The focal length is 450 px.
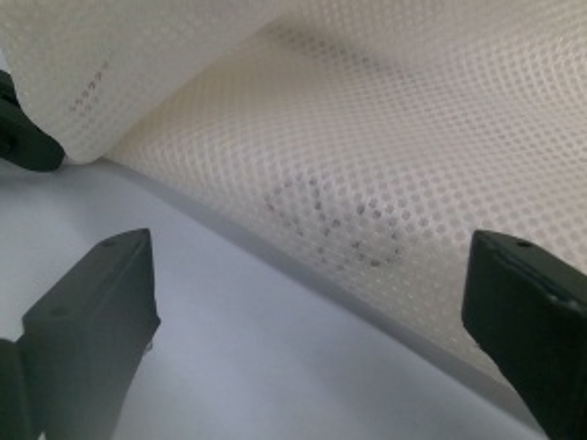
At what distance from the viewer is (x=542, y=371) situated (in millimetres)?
75

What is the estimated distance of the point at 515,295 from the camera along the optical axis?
0.267 feet

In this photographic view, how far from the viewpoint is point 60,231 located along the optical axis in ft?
0.616

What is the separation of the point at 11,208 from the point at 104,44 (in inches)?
3.85

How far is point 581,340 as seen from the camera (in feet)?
0.219

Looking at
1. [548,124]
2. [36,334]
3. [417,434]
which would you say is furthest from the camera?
[548,124]

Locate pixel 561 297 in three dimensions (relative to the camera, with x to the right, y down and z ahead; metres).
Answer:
(0.042, 0.012, 0.073)

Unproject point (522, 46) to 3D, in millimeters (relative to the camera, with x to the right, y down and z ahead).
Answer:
(110, -84, 223)

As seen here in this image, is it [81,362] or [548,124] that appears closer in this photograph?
[81,362]

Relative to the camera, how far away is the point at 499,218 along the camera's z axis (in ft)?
0.434

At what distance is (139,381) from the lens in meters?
0.151

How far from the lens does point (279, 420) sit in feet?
0.461

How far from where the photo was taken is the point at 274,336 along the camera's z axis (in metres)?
0.156

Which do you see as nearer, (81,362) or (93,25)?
(81,362)

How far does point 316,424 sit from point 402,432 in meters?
0.026

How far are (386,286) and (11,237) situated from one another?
159 mm

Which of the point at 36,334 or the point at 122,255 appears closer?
the point at 36,334

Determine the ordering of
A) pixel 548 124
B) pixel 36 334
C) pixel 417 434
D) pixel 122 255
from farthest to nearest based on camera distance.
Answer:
pixel 548 124 > pixel 417 434 > pixel 122 255 > pixel 36 334

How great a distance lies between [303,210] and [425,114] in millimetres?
79

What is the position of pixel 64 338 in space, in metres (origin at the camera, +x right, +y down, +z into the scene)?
(-0.033, 0.017, 0.063)

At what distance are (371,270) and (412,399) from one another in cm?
4.2

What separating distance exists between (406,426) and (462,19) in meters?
0.190

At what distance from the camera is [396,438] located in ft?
0.445
